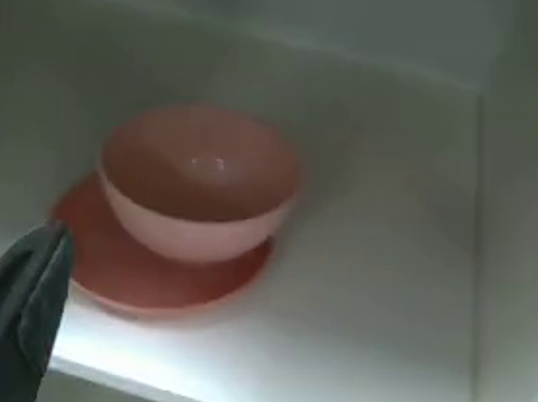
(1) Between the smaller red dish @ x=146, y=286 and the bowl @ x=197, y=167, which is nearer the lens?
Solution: The smaller red dish.
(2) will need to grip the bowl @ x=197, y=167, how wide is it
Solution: Roughly 13.7 centimeters.
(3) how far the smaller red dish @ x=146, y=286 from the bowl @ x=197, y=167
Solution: Roughly 11.5 centimeters.
